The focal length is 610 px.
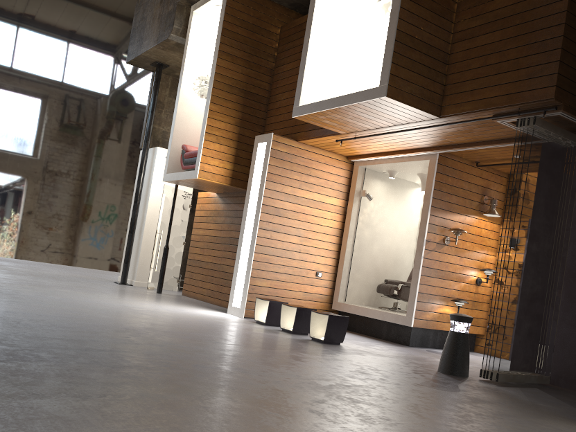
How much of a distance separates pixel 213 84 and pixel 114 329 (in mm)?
5788

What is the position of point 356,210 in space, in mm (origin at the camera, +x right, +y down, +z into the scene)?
(1228, -91, 10970)

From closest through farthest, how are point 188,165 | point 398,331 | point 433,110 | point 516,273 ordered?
point 516,273
point 433,110
point 398,331
point 188,165

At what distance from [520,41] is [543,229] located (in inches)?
83.8

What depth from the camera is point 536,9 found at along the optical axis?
6815 mm

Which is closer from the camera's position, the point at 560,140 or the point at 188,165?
the point at 560,140

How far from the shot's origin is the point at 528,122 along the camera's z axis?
6.88 metres

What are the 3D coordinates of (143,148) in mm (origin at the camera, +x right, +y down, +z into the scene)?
(-3282, -1524, 14138)

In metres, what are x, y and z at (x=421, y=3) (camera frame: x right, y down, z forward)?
(1.61, -2.56, 7.54)

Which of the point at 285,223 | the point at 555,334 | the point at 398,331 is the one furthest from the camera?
the point at 285,223

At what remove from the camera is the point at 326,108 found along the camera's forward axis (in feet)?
26.9

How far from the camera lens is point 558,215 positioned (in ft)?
23.3

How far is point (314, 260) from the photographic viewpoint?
1070 centimetres

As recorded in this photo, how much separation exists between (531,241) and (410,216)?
4.89 meters

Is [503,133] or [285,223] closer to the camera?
[503,133]

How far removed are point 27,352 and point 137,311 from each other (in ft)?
13.4

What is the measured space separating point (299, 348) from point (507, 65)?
4009mm

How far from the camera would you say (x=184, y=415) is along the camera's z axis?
10.9 feet

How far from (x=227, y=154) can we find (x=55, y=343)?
259 inches

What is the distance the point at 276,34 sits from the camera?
11.6 meters

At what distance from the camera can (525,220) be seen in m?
6.76

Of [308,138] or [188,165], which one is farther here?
[188,165]

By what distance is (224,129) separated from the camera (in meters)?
11.1
